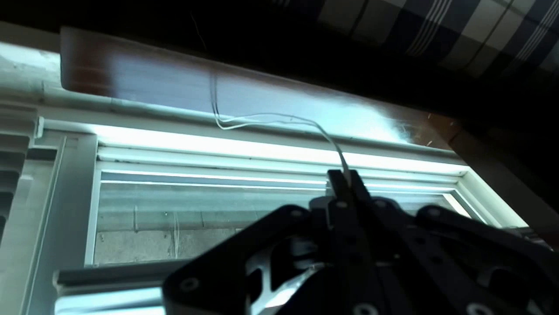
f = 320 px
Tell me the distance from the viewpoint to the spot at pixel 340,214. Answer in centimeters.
11.9cm
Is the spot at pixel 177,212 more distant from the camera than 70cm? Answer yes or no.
no
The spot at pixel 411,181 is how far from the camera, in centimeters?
67.8cm
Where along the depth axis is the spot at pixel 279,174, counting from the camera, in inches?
20.6in
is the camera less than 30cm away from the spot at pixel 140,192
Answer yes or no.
no
